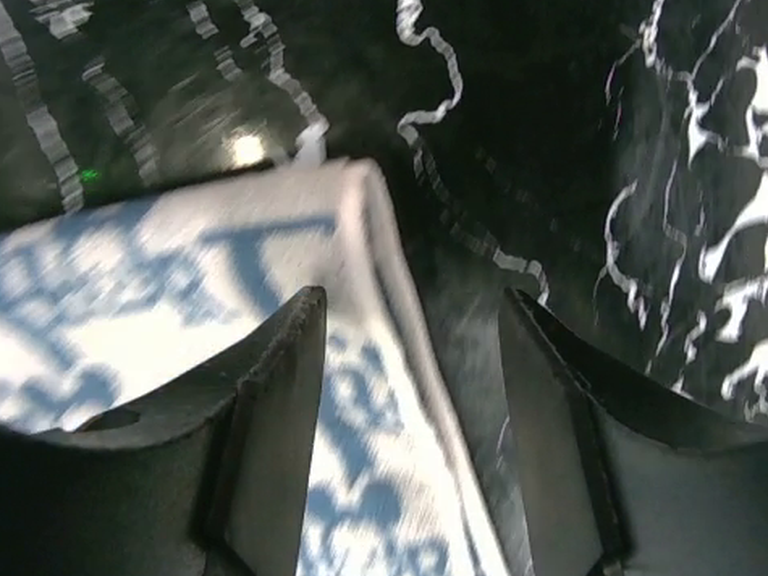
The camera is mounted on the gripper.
What is the Euclidean distance from the gripper fingertips to the towel at (36, 327)? Reply in plain English. -> Distance from the fingertips to the towel at (36, 327): 11.0 cm.
